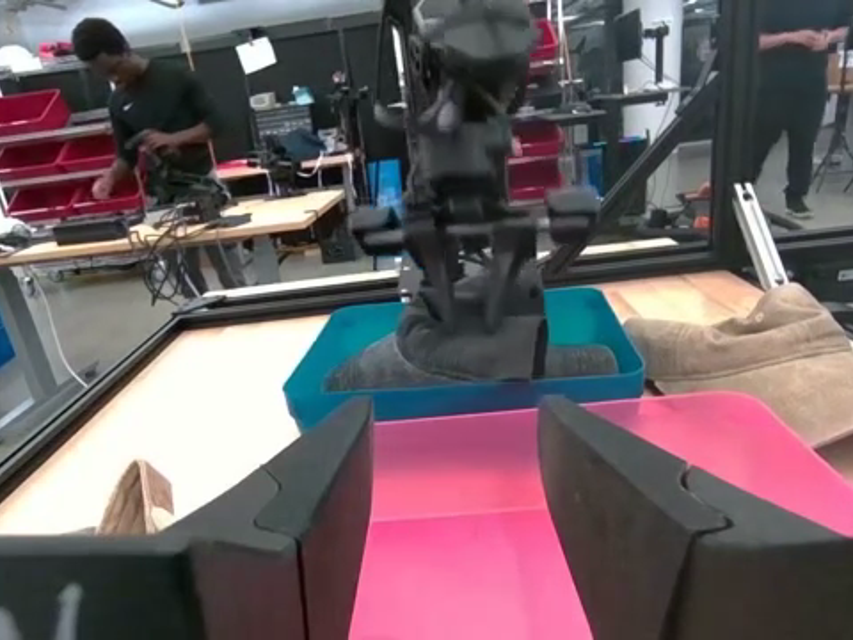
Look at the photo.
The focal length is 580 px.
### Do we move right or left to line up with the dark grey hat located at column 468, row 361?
right

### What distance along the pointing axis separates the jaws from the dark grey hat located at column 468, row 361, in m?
0.288

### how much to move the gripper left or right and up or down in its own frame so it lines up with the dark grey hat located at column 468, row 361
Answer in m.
right: 0.034 / down: 0.112

